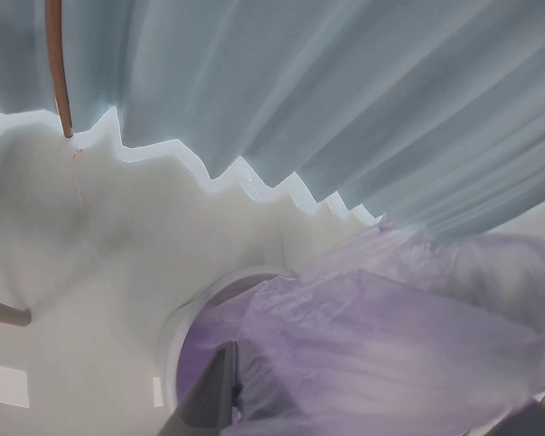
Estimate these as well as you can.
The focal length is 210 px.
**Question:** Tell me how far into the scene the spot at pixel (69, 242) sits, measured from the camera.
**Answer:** 10.9in

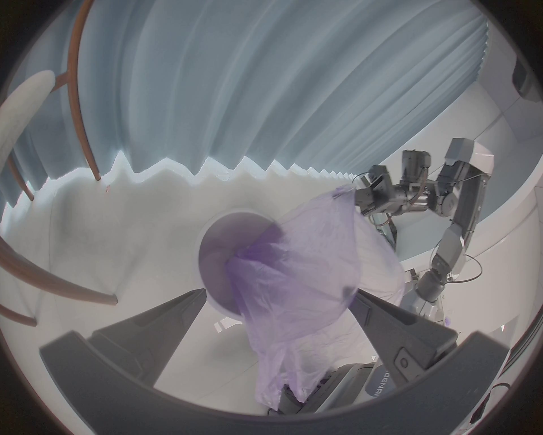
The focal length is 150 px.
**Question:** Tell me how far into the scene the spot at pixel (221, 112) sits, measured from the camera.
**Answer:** 16.7in

